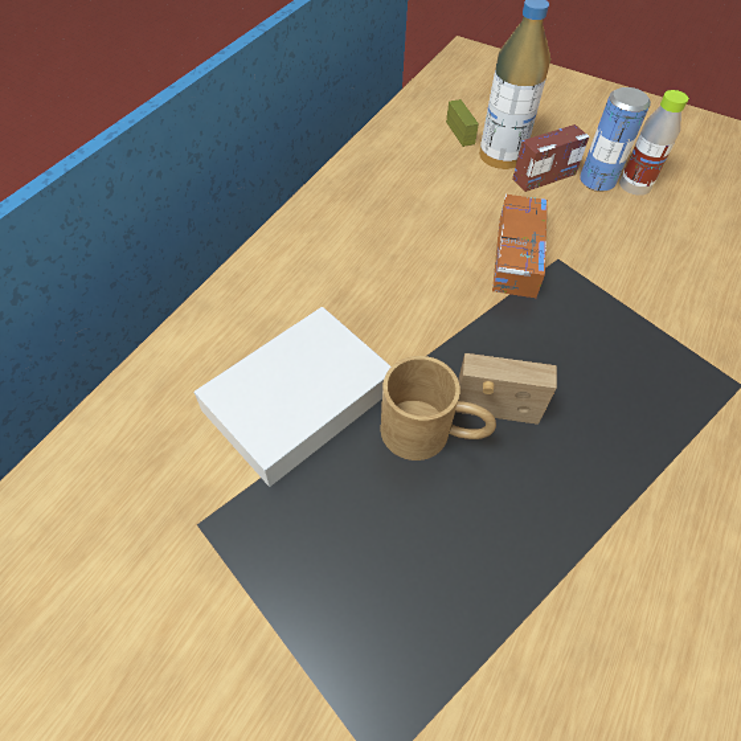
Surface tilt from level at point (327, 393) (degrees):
0
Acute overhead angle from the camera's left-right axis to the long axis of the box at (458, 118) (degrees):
72
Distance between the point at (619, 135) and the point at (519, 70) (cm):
16.0
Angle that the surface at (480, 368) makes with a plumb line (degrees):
90
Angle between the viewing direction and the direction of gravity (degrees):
35
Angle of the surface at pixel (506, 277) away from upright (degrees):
0
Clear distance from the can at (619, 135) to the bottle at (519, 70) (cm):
8.6
